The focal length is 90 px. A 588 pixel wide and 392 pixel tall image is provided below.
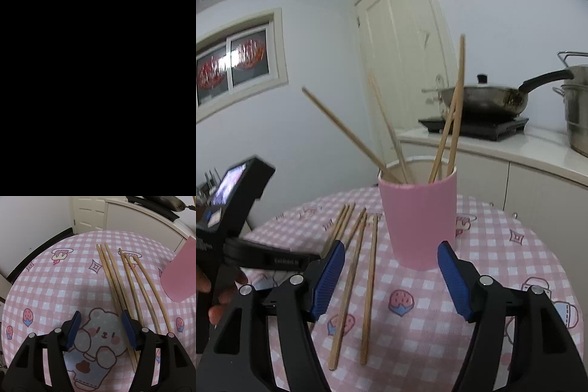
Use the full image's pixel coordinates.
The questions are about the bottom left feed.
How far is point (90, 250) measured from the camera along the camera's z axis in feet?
0.596

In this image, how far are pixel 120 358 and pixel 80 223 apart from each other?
1.557 metres

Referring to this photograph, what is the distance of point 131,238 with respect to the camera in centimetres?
20.6

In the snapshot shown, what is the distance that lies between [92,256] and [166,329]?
0.633ft

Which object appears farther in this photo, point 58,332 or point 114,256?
point 114,256

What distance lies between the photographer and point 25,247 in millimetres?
897

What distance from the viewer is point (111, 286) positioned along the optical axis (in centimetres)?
14.8

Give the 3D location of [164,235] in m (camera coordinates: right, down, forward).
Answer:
(0.273, -0.236, 0.251)

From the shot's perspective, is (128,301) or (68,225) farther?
(68,225)

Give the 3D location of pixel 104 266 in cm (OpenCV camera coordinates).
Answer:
(1.2, -5.0, 16.4)

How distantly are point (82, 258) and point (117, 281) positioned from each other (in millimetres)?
83

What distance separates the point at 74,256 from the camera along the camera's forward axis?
0.574 feet

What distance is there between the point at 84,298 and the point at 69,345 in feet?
0.265

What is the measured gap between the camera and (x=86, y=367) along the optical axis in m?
0.098

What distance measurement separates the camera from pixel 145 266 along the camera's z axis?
0.547 feet

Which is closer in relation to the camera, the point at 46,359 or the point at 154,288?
the point at 46,359

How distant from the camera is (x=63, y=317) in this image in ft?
0.415
